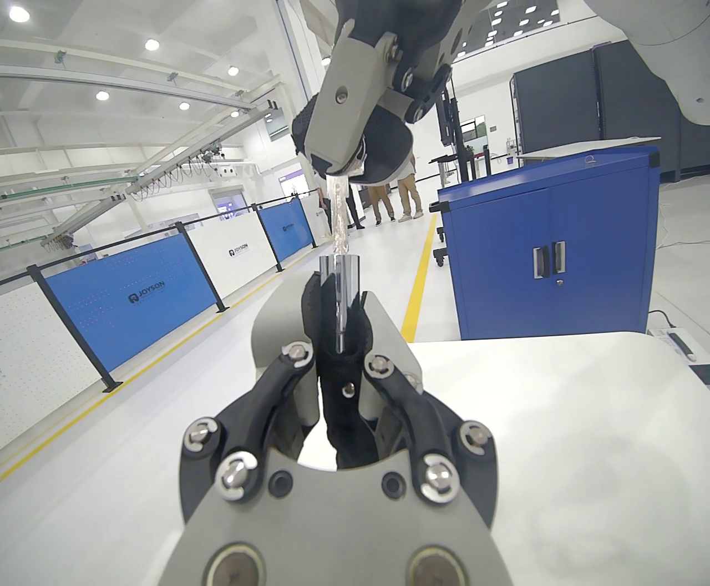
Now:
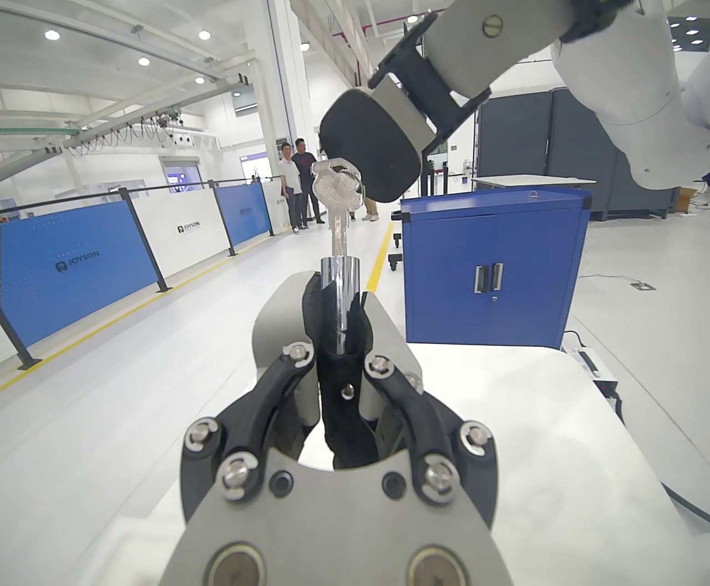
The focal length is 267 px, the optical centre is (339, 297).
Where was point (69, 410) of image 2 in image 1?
[148, 426]
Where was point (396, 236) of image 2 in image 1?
[440, 230]
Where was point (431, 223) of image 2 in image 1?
[474, 209]
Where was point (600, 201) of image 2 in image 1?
[669, 159]
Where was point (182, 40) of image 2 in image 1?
[214, 79]
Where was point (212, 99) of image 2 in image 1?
[247, 129]
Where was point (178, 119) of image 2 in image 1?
[220, 152]
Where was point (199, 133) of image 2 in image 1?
[240, 163]
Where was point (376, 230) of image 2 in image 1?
[419, 226]
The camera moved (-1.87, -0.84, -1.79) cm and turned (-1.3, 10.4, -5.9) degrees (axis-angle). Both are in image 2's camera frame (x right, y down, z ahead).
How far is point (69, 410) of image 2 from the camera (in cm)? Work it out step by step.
Same point in image 1: (148, 426)
Lens distortion: too large to triangulate
Depth ≈ 142.8 cm
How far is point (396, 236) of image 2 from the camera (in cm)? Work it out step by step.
Same point in image 1: (440, 230)
Lens distortion: small
Corrected for the turn = (440, 230) rotated by (1.3, -10.4, 5.9) degrees = (394, 235)
Shift in x = 394 - 396 = -2 px, too small to triangulate
Depth ≈ 359.8 cm
